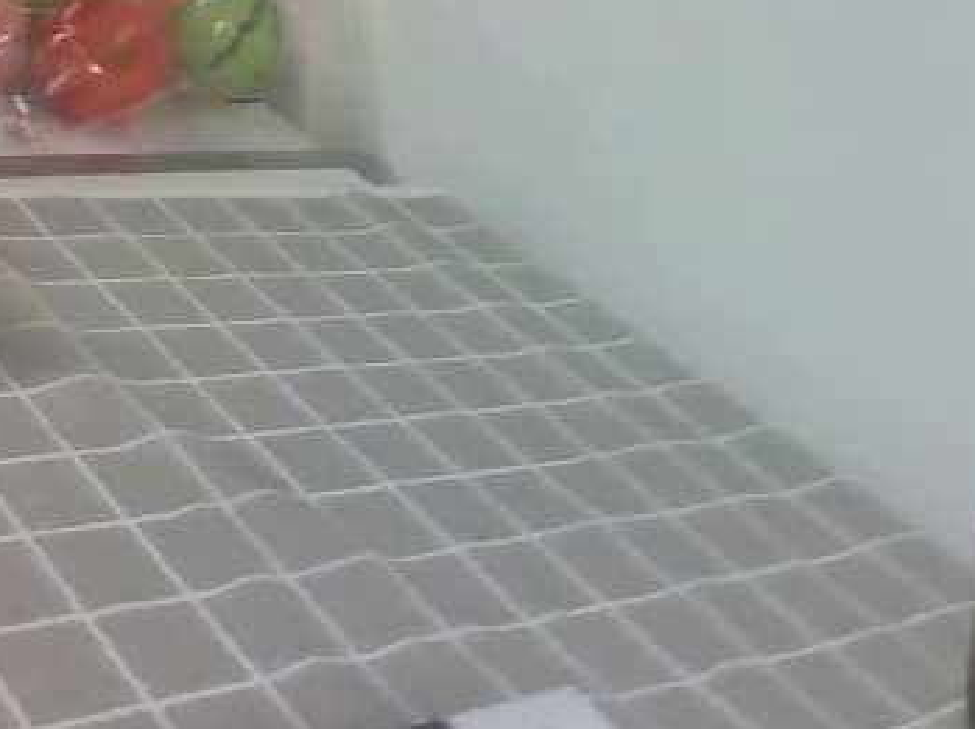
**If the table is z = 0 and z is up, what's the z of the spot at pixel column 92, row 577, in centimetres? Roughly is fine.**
roughly 0 cm

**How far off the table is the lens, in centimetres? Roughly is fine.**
roughly 33 cm

